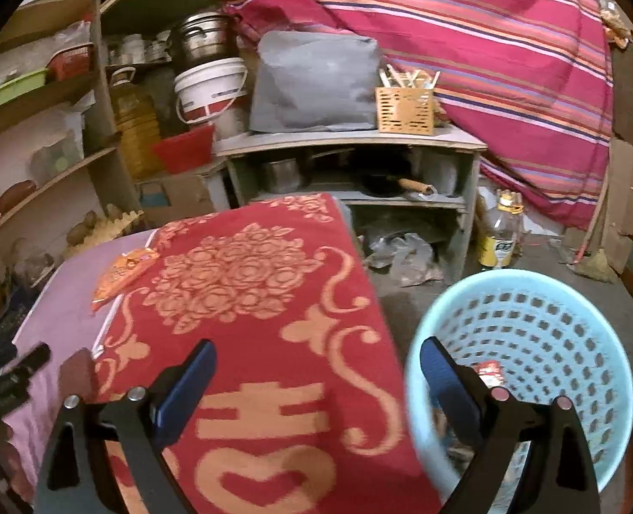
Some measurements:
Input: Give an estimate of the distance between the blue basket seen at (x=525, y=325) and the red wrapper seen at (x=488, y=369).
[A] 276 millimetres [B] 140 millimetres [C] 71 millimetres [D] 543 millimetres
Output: [C] 71 millimetres
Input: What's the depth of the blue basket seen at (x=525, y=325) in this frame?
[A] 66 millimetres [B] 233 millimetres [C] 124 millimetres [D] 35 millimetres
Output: [B] 233 millimetres
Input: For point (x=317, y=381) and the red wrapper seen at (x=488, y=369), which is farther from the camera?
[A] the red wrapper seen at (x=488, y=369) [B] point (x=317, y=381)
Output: [A] the red wrapper seen at (x=488, y=369)
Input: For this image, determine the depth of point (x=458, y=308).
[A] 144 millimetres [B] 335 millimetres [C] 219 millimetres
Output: [C] 219 millimetres
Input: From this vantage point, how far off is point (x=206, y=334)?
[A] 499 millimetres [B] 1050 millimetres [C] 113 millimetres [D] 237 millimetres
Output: [D] 237 millimetres
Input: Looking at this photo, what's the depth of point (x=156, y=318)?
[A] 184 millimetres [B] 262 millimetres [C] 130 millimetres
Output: [B] 262 millimetres
